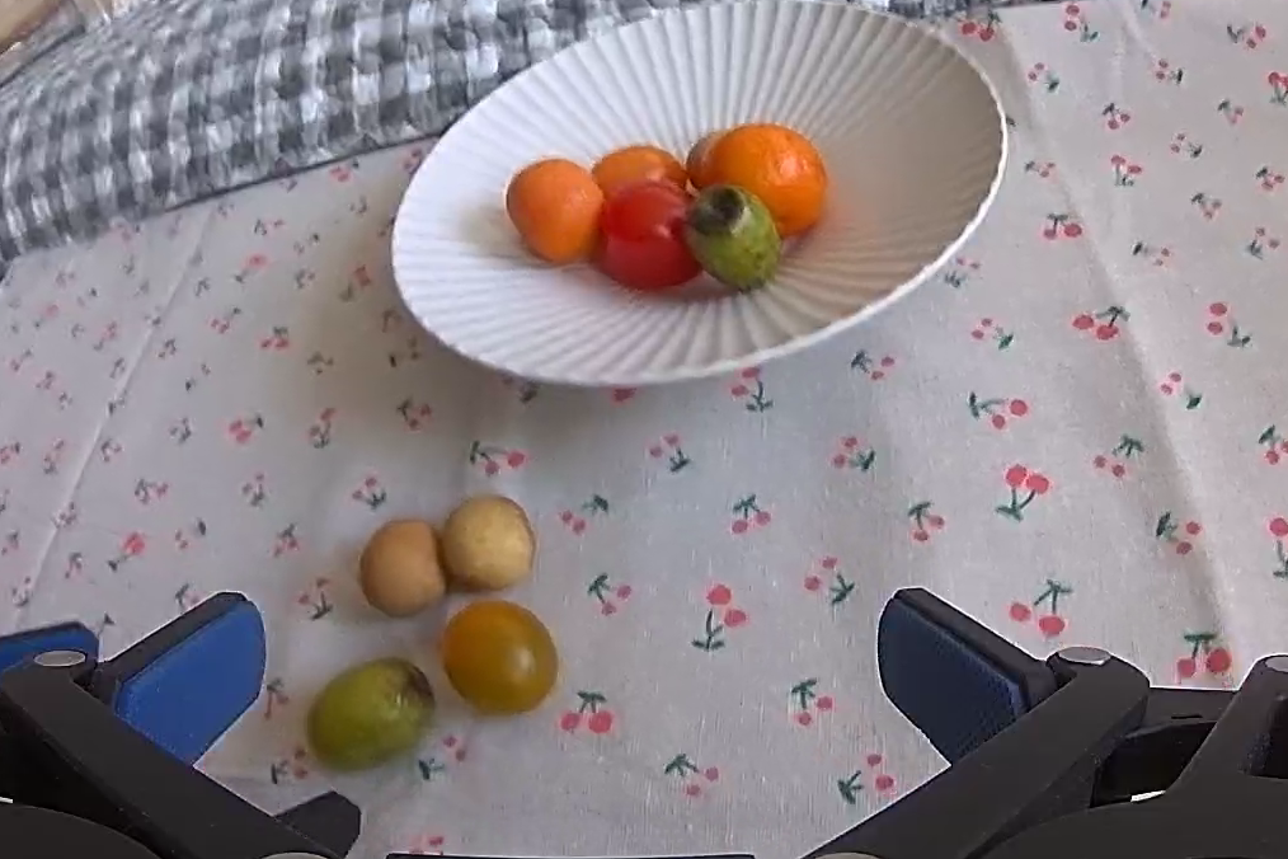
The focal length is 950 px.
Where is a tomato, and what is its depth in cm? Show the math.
Location: (645, 253)
Endpoints: (637, 184), (651, 288)
Apparent span = sqrt((651 - 637)**2 + (288 - 184)**2) = 105 px
Real span ~ 3.6 cm
Depth = focal length * real span / apparent span = 950 * 3.6 / 105 = 32.6 cm
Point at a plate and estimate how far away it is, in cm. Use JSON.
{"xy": [906, 126], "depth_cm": 31.8}
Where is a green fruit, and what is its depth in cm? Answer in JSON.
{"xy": [370, 717], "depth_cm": 23.2}
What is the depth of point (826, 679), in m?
0.220
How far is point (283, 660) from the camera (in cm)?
27.6
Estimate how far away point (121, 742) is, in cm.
7.1
